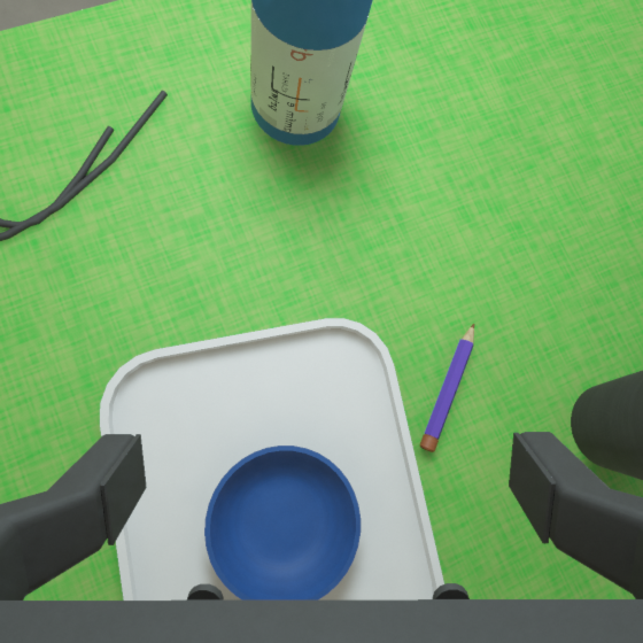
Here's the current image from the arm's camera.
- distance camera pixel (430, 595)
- Maybe 0.32 m.
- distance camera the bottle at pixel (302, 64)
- Maybe 0.29 m.
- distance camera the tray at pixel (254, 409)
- Maybe 0.33 m.
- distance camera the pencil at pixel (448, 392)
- Maybe 0.34 m.
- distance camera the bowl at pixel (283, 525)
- Maybe 0.31 m.
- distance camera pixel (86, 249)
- Maybe 0.34 m.
